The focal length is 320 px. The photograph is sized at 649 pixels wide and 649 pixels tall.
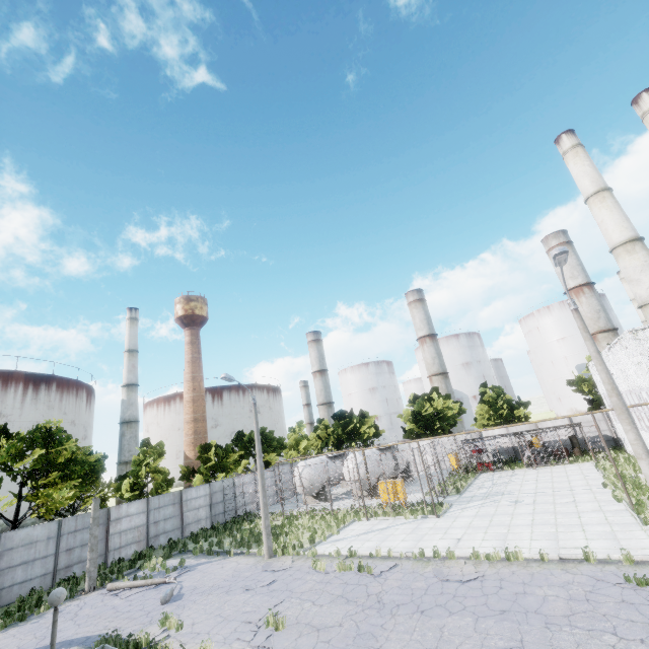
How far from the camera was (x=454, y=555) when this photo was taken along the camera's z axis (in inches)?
536

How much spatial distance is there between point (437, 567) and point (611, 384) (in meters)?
9.62

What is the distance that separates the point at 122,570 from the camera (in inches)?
791

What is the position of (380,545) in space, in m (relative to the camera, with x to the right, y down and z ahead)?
(2.92, 11.45, 16.84)

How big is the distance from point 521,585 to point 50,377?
9483 cm

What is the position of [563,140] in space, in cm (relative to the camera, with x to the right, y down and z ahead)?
(2675, -2061, 3634)

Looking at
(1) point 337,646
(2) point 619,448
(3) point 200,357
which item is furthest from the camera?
(3) point 200,357

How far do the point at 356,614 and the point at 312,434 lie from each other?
41.4m

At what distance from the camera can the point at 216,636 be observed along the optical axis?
10.9 m

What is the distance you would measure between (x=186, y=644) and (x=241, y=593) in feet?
11.5

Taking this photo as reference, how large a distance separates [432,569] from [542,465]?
23010 millimetres

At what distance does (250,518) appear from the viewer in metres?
30.3

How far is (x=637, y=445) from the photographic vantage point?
1081 cm

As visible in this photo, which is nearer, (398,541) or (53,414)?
(398,541)

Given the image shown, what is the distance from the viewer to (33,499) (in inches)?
835

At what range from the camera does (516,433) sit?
33062mm

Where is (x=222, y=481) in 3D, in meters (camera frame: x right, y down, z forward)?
(-9.92, 15.25, 31.58)

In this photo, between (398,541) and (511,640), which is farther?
(398,541)

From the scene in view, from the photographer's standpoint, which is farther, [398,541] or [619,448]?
[619,448]

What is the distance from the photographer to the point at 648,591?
29.9ft

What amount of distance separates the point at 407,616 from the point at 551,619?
3.95 metres

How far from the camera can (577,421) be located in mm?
33031

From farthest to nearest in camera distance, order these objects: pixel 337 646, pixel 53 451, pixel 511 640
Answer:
pixel 53 451 → pixel 337 646 → pixel 511 640
